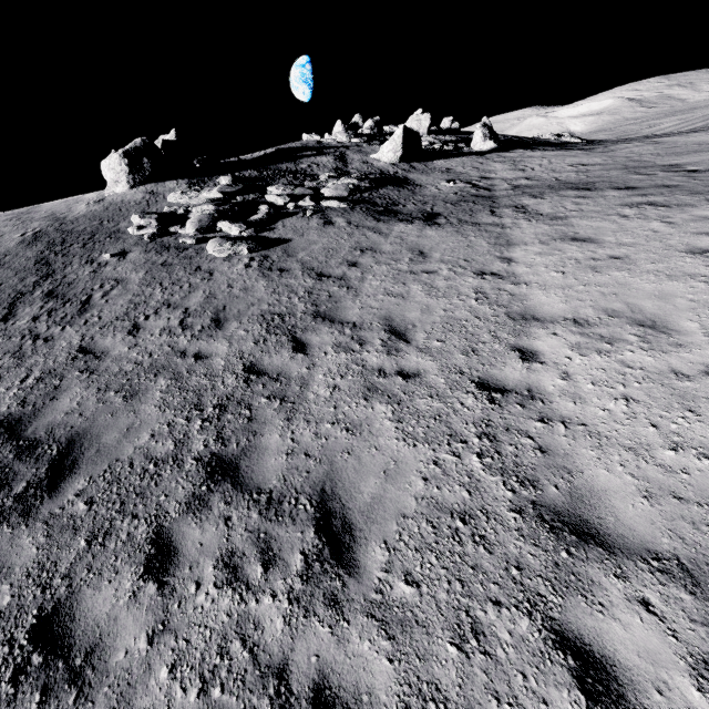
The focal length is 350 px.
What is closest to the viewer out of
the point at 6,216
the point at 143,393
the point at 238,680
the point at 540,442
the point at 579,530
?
the point at 238,680

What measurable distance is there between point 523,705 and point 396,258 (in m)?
9.33

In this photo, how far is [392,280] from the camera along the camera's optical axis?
906 centimetres

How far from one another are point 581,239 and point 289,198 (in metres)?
11.7

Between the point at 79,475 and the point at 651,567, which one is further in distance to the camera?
the point at 79,475

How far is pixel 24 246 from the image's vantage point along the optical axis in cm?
1316

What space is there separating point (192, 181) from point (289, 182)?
5333 millimetres

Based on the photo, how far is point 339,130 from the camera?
4712 cm

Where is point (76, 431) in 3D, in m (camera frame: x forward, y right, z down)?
(5.69, -4.46, 1.24)

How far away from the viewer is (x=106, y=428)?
570 cm

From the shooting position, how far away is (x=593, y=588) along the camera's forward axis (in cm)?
311

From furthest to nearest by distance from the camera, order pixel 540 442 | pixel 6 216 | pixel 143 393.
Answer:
pixel 6 216, pixel 143 393, pixel 540 442

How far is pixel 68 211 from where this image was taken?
17172 millimetres

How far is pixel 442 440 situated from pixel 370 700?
8.90ft

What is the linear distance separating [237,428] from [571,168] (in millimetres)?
19207

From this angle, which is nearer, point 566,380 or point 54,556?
point 54,556

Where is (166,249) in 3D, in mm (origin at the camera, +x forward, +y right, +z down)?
(12438, -6588, -3673)

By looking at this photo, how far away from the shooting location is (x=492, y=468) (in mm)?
4258

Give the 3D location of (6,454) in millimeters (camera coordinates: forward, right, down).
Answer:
(5402, -5309, 1528)

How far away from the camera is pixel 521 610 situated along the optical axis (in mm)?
3064

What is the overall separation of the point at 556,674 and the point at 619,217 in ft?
36.2

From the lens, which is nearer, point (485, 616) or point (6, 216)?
point (485, 616)

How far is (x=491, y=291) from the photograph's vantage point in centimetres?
779
